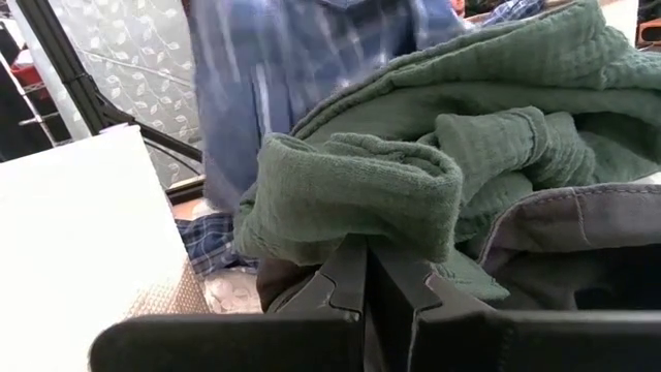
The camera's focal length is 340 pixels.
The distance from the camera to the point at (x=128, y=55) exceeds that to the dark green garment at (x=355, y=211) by 1272 mm.
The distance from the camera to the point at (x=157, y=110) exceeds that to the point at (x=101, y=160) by 1293 mm.
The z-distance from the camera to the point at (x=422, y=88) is 162 mm.
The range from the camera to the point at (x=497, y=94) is 159 mm.
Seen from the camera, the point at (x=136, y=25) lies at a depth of 1357 mm.
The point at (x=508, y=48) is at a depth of 143 mm.
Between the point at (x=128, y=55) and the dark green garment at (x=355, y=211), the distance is 1628 mm.
